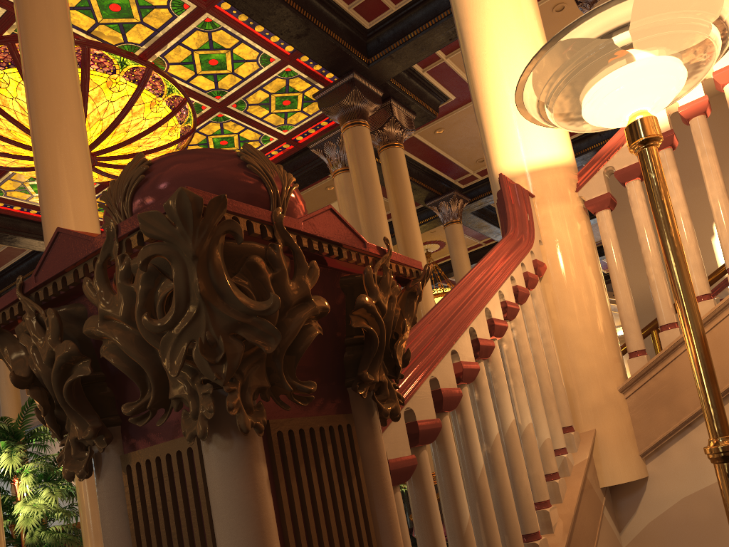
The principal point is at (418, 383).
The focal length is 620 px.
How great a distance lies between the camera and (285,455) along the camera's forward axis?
79 centimetres

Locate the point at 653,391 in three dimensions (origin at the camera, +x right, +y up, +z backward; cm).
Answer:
(88, -3, -225)

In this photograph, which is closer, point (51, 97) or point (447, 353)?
point (447, 353)

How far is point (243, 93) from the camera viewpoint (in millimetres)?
7931

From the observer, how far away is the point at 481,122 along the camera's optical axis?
8.32 feet

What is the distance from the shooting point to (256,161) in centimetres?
86

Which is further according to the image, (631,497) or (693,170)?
(693,170)

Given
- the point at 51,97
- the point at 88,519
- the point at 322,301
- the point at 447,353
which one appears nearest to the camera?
the point at 322,301

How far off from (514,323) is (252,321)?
1423mm

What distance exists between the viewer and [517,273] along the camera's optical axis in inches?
79.9

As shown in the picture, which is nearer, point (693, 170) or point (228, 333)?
point (228, 333)

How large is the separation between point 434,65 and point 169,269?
8.64 m

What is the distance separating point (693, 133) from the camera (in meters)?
2.22

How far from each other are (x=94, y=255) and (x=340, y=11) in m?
7.42

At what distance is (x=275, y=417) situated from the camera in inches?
31.2

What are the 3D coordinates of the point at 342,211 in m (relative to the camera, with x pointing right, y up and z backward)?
(-1.05, 2.47, -8.86)

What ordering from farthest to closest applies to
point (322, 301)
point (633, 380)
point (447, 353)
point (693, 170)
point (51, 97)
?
1. point (693, 170)
2. point (51, 97)
3. point (633, 380)
4. point (447, 353)
5. point (322, 301)

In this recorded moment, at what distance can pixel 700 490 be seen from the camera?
2.21 meters

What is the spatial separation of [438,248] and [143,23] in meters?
9.85

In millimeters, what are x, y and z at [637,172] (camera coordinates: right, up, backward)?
(819, 783, -2290)

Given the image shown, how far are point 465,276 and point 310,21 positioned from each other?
20.2ft

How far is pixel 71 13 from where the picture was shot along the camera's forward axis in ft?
20.4

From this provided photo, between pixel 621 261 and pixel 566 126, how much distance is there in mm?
770
